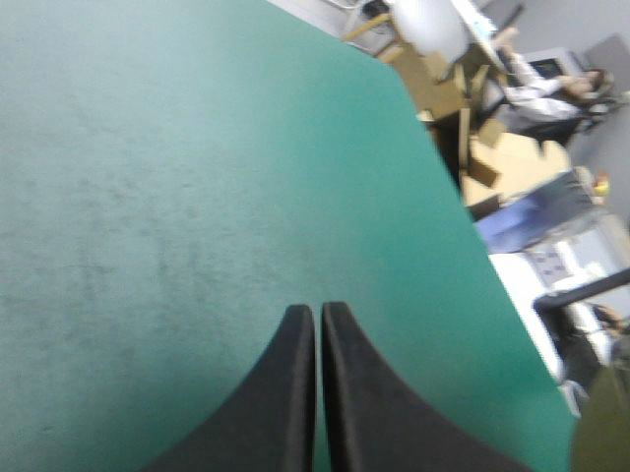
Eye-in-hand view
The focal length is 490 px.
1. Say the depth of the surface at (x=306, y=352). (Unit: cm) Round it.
approx. 9 cm
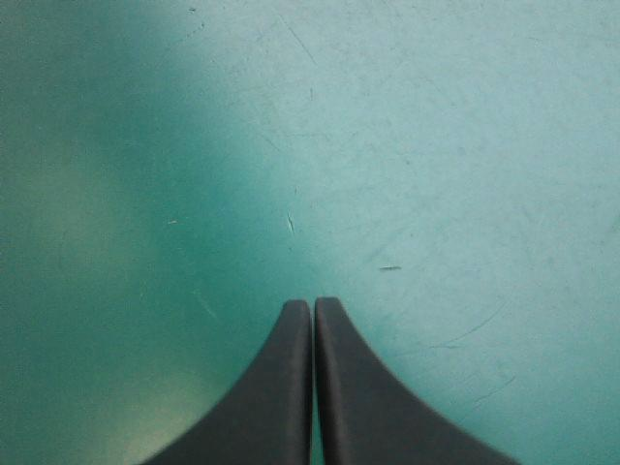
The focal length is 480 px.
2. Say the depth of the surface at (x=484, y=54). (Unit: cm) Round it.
approx. 24 cm
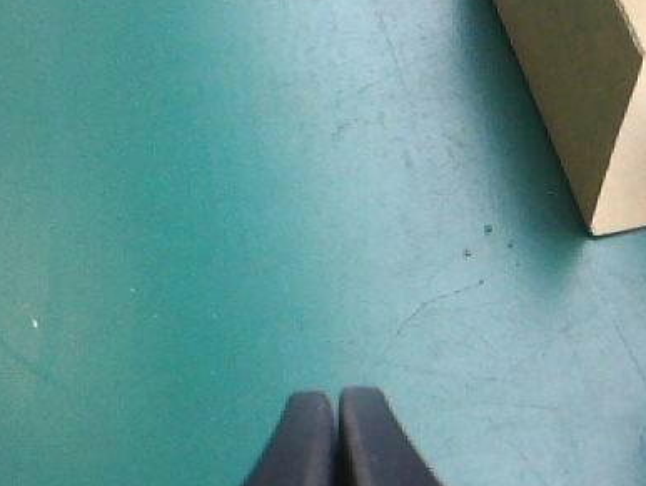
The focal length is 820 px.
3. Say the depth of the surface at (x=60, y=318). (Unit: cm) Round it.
approx. 32 cm
